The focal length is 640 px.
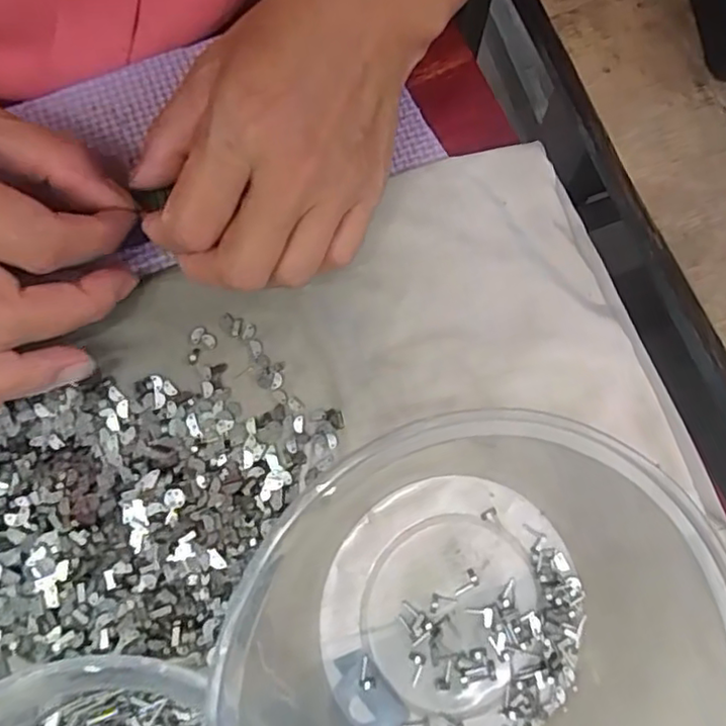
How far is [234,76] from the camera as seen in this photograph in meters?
0.202

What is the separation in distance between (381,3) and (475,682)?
0.252m

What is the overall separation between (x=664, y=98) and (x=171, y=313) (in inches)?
8.78

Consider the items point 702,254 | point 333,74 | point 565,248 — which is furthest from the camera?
point 565,248

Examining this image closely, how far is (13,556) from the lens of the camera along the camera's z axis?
0.239m

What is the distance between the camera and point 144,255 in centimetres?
27.0

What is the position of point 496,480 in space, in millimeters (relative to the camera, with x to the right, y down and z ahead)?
(54, 45, 255)

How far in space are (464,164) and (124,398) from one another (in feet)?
0.542

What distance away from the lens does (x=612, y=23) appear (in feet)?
0.837

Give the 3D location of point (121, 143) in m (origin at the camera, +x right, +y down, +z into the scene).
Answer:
(-0.102, -0.095, 0.279)

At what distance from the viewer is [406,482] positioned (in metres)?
0.254

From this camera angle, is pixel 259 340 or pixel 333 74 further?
pixel 259 340

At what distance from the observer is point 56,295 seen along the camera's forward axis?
22.5 centimetres

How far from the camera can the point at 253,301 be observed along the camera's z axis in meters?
0.264

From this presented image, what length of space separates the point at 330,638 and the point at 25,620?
10.0cm

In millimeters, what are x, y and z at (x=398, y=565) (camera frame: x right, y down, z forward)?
(15, 75, 254)

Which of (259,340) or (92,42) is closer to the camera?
(259,340)

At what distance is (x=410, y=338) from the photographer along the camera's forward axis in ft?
0.852

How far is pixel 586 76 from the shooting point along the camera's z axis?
0.250 metres

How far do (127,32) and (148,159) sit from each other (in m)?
0.089

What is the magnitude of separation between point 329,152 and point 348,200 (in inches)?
0.88

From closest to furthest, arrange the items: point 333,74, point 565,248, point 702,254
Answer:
point 333,74
point 702,254
point 565,248

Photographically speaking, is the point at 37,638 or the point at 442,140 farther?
the point at 442,140
